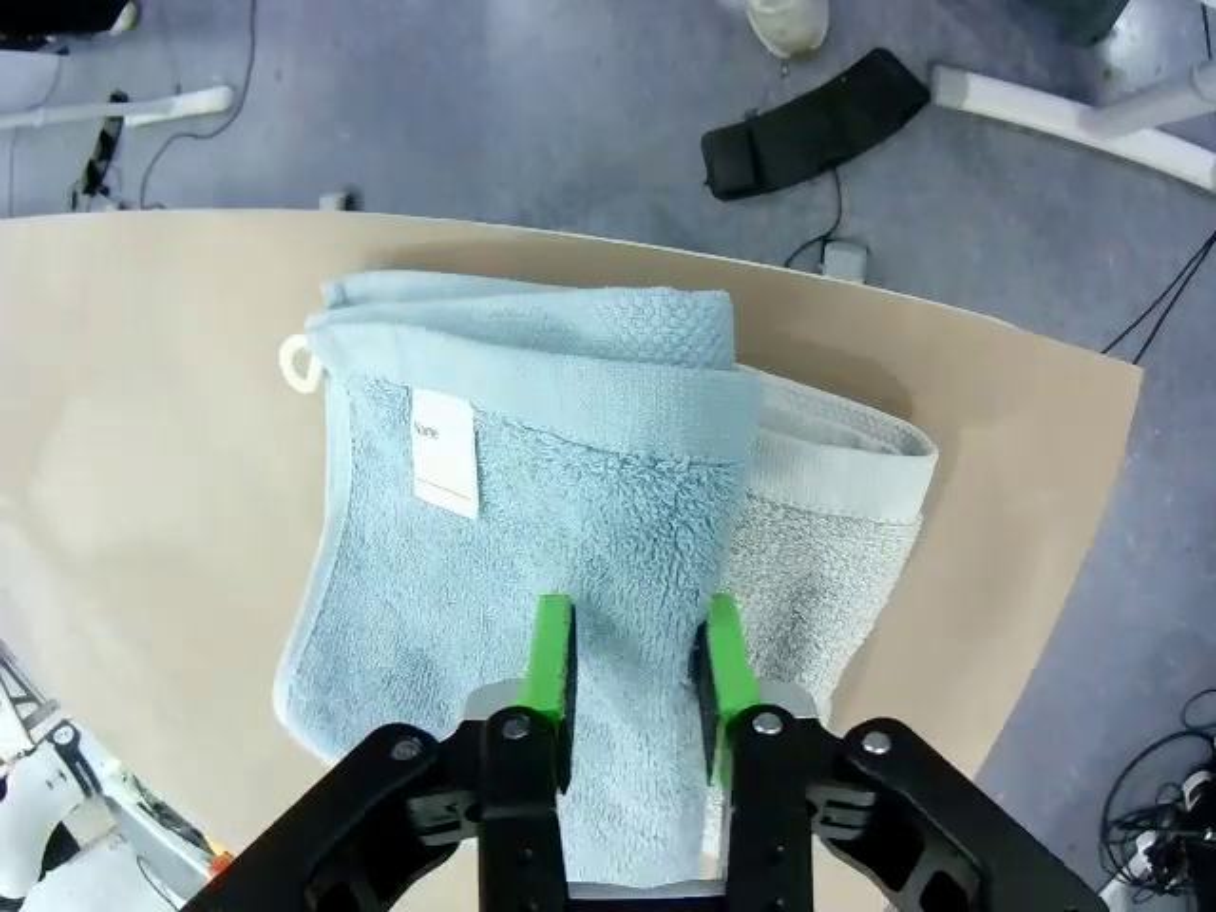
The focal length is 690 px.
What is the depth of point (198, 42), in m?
1.282
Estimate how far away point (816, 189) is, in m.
0.964
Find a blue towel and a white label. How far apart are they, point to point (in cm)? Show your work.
Blue towel: at (614, 403), depth: about 15.4 cm
White label: at (441, 418), depth: about 19.2 cm
Difference across the image: about 4.9 cm
Depth difference = 19.2 - 15.4 = 3.8 cm
Total distance = sqrt(difference across the image^2 + depth difference^2) = sqrt(4.9^2 + 3.8^2) = 6.2 cm
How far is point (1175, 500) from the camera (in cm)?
88.9
